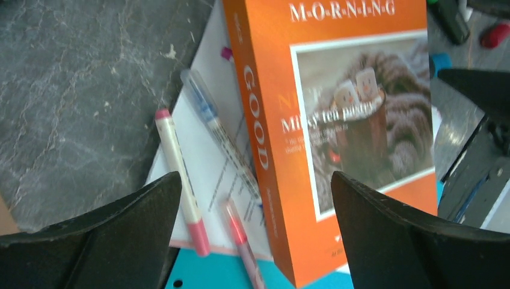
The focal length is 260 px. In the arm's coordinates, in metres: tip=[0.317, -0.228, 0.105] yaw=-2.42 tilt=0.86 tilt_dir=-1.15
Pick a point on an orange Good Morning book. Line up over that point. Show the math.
Orange Good Morning book: at (332, 55)
Spot straight below the gripper: (226, 160)
Gap right in the image ~ 0.073 m
Gap up in the image ~ 0.083 m
Image right, in the arm's axes = (cos(yaw), sin(yaw)) = (cos(-2.42), sin(-2.42)) = (-0.751, -0.661)
Image up, in the arm's axes = (-sin(yaw), cos(yaw)) = (0.661, -0.751)
Move = gap right * image right + gap up * image up = 0.073 * (-0.751, -0.661) + 0.083 * (0.661, -0.751) = (0.000, -0.111) m
Target = tip + move = (0.317, -0.228) + (0.000, -0.111) = (0.317, -0.339) m
Length of the move = sqrt(0.000**2 + (-0.111)**2) = 0.111 m
Lined up before the move (within 0.02 m)? 0.111 >= 0.02, so no
